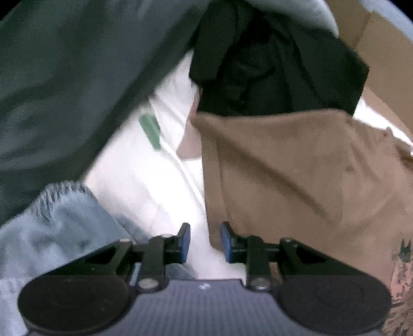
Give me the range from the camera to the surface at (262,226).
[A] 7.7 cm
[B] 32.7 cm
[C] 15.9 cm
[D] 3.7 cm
[C] 15.9 cm

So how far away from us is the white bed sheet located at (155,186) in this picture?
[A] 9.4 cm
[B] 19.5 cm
[B] 19.5 cm

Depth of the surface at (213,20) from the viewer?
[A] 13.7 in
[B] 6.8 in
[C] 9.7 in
[B] 6.8 in

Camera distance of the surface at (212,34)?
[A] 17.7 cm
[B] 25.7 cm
[A] 17.7 cm

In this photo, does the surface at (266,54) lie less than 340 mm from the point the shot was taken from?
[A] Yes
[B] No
[A] Yes

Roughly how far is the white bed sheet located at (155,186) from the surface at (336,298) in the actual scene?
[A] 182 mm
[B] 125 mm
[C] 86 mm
[A] 182 mm

